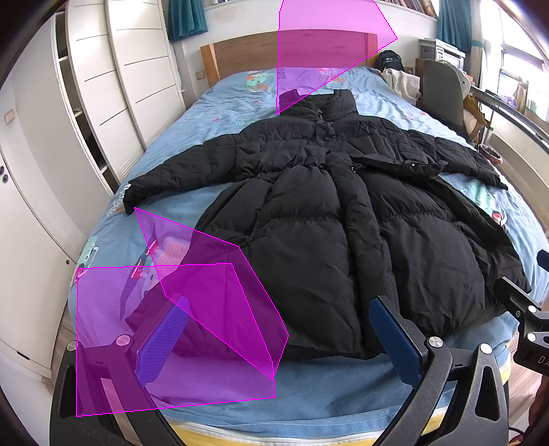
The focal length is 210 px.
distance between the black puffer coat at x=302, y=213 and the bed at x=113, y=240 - 0.47 m.
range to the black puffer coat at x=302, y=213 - 0.29 m.
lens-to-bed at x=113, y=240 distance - 0.42 m.
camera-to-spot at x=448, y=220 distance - 0.26 m.
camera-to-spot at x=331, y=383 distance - 0.20 m.
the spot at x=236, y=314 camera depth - 0.22 m.
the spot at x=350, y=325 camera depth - 0.19 m.
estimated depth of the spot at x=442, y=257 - 0.21 m.
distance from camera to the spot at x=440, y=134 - 0.57 m.
